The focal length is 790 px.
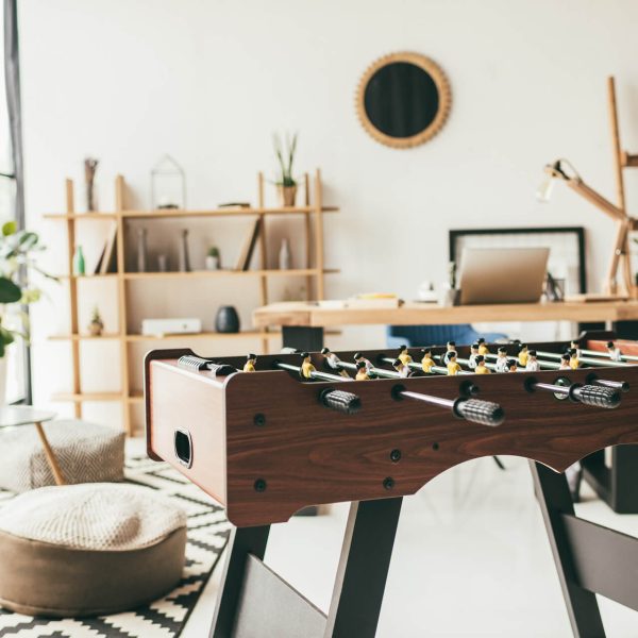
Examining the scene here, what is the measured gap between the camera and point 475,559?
2.59 metres

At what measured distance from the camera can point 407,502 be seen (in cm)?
331

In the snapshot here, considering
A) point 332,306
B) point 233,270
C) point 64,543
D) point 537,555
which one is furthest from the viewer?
point 233,270

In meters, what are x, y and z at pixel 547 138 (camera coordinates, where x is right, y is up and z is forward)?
(1.47, 1.16, 5.05)

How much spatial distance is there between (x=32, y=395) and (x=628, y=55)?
4.44 m

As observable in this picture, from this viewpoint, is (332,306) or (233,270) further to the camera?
(233,270)

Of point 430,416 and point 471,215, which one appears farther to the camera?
point 471,215

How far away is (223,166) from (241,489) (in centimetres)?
404

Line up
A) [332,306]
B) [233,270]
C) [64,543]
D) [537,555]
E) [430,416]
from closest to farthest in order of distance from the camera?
[430,416], [64,543], [537,555], [332,306], [233,270]

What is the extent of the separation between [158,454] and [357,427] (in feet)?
1.94

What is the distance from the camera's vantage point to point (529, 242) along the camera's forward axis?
5.01 m

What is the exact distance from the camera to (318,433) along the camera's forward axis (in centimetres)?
128

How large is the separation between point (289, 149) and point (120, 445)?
7.37ft

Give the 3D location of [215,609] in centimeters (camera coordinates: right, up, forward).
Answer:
(-25, -70, 188)

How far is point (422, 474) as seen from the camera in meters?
1.37

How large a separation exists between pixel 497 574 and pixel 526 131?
133 inches

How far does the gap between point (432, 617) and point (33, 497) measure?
1.30 meters

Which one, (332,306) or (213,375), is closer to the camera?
(213,375)

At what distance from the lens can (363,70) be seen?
5.03m

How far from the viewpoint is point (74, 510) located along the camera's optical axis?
234 cm

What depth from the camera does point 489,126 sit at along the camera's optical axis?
5.05 meters

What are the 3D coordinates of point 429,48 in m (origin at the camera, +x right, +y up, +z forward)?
(0.70, 1.73, 5.03)

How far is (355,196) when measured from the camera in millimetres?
5039
